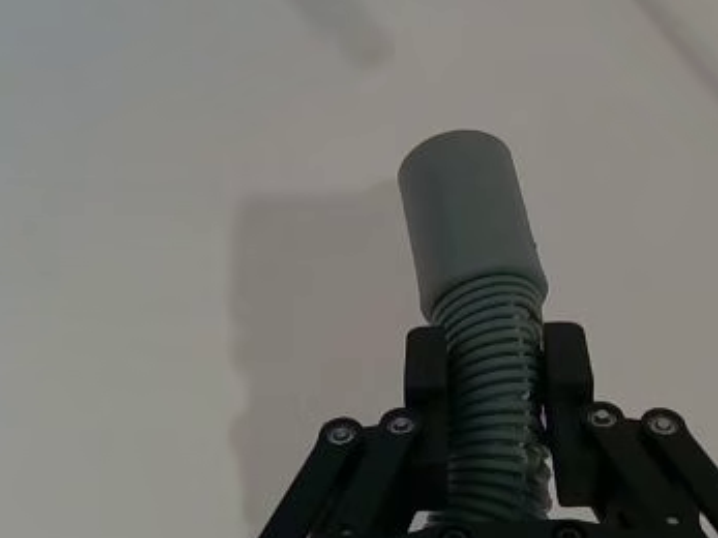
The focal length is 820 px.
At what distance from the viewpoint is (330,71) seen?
1.024 ft

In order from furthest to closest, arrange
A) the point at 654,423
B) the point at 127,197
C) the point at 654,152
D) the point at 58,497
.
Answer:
1. the point at 654,152
2. the point at 127,197
3. the point at 58,497
4. the point at 654,423

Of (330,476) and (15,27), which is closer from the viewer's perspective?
(330,476)

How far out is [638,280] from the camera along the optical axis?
30.2 centimetres

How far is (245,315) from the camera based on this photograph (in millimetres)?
266

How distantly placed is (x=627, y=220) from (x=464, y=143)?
15.4 cm

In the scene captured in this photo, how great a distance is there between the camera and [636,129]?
0.335 metres

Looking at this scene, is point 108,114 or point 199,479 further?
point 108,114

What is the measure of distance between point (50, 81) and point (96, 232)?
59 millimetres

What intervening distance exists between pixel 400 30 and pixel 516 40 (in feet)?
0.169

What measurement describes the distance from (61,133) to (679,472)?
0.734ft

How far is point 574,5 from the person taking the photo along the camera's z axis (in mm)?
359

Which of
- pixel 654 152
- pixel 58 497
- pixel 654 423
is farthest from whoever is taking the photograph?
pixel 654 152

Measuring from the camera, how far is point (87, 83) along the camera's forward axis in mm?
288

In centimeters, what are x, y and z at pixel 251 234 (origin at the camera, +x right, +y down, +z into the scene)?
(-3.5, -1.1, 27.7)

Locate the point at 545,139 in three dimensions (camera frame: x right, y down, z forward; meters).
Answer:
(0.075, -0.052, 0.322)

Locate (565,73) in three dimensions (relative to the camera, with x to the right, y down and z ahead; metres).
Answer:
(0.089, -0.084, 0.339)

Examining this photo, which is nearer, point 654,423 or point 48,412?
point 654,423

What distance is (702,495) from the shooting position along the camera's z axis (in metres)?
0.129

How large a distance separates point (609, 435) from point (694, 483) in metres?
0.017

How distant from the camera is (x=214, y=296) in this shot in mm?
266

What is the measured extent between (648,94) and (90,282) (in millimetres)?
240

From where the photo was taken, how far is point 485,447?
0.510 feet
